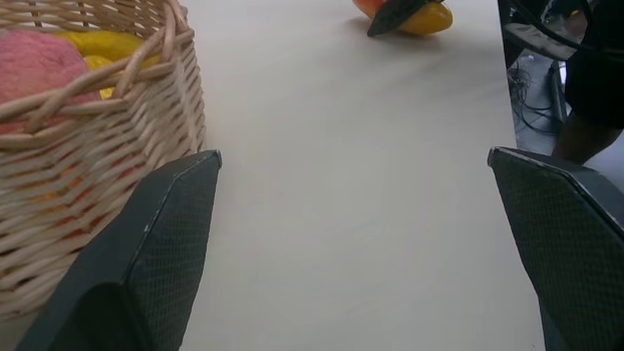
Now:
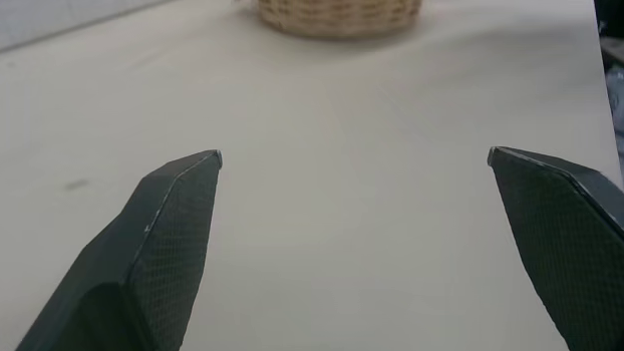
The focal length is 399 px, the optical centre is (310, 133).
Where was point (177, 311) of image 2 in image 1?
on the gripper
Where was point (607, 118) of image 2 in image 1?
[510, 110]
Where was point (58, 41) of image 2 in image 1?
out of view
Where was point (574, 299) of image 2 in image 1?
on the gripper
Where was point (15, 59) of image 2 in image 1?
out of view
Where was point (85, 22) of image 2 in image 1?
out of view
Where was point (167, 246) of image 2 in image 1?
on the gripper
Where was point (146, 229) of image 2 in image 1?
on the gripper
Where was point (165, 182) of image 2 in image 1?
on the gripper
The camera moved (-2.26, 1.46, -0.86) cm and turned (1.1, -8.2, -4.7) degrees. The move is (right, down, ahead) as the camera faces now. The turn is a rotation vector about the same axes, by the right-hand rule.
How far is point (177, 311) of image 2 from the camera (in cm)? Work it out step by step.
Match in image 1: it moves with the camera, so can't triangulate
Depth ≈ 7.0 cm
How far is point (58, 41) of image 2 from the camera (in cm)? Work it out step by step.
Match in image 1: out of view, so can't triangulate
Depth ≈ 41.9 cm
